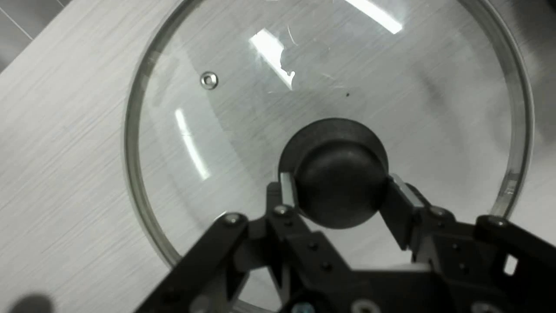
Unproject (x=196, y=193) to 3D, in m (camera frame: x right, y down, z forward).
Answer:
(-0.081, 0.035, 0.314)

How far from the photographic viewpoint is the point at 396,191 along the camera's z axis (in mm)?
149

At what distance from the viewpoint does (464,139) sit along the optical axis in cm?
30.5

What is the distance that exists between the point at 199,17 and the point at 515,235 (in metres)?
0.249

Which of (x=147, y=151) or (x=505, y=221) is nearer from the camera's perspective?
(x=505, y=221)

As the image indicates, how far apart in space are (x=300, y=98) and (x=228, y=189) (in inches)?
4.42

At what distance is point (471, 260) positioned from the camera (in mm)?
93

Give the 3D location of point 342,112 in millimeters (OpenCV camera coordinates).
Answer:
(57, -42, 291)

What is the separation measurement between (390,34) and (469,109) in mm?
104

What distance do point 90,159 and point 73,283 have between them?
15.2cm

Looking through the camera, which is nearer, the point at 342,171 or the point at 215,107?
the point at 342,171

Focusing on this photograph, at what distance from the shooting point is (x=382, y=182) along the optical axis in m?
0.158

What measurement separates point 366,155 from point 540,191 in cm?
29.1

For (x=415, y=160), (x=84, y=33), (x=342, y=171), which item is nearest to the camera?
(x=342, y=171)

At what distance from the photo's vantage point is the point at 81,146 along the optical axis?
11.45 inches

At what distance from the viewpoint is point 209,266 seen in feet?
0.308

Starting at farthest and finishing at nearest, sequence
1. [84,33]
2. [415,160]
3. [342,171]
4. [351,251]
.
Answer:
[351,251] > [415,160] > [84,33] > [342,171]

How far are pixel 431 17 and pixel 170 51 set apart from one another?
217 mm

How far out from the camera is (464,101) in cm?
29.2

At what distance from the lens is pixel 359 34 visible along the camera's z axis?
0.266 metres

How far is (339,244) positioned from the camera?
0.343 m

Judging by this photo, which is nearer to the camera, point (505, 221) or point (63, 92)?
point (505, 221)

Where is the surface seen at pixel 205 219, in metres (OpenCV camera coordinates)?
(-0.075, 0.063, 0.325)
